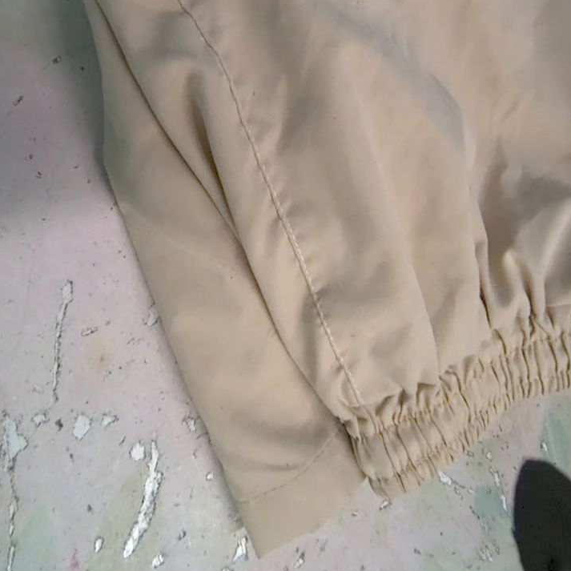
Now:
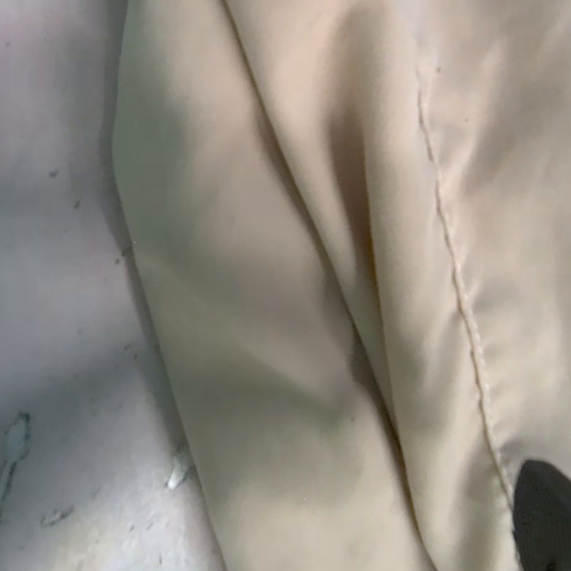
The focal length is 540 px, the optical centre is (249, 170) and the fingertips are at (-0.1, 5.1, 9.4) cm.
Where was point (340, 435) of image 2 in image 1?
[230, 288]
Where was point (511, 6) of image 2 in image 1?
[285, 58]
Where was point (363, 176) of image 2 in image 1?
[211, 154]
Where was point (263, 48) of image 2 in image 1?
[158, 96]
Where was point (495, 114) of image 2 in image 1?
[288, 112]
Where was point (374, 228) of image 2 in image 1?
[221, 178]
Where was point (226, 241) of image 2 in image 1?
[153, 191]
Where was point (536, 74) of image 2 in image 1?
[300, 91]
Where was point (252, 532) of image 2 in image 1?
[187, 341]
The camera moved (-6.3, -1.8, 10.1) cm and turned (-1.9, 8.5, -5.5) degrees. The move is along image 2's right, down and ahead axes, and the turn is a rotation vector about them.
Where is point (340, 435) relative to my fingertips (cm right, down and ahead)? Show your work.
Match in image 1: (230, 288)
Lens distortion: small
With the camera's turn undone = (230, 288) rotated by (1.9, -8.5, 5.5) degrees = (139, 265)
Shift in x = 139 - 340 = -201 px
Pixels from centre = 139 - 249 = -110 px
Depth = (focal length × move right - pixels from centre × move ahead) / shift = (540 × (-6.3) - (-110) × 10.1) / (-201) = (-3402 - (-1111)) / (-201) = -2291 / (-201) = 11.4 cm
Right of the camera ≈ 1.9 cm
Down from the camera ≈ 5.2 cm
Offset = (right, down, depth) - fingertips = (1.9, 5.2, 11.4) - (-0.1, 5.1, 9.4) = (2.0, 0.1, 2.0) cm
Would closing now pinch that exact spot? no
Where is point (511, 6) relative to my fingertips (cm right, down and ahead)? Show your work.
Match in image 1: (285, 58)
Lens distortion: small
With the camera's turn undone = (285, 58) rotated by (1.9, -8.5, 5.5) degrees = (216, 39)
Shift in x = 216 - 511 = -295 px
Pixels from centre = 216 - 249 = -33 px
Depth = (focal length × move right - pixels from centre × move ahead) / shift = (540 × (-6.3) - (-33) × 10.1) / (-295) = (-3402 - (-333.3)) / (-295) = -3068.7 / (-295) = 10.4 cm
Right of the camera ≈ 5.1 cm
Down from the camera ≈ -3.0 cm
Offset = (right, down, depth) - fingertips = (5.1, -3.0, 10.4) - (-0.1, 5.1, 9.4) = (5.2, -8.1, 1.0) cm
Would closing now pinch that exact spot? no
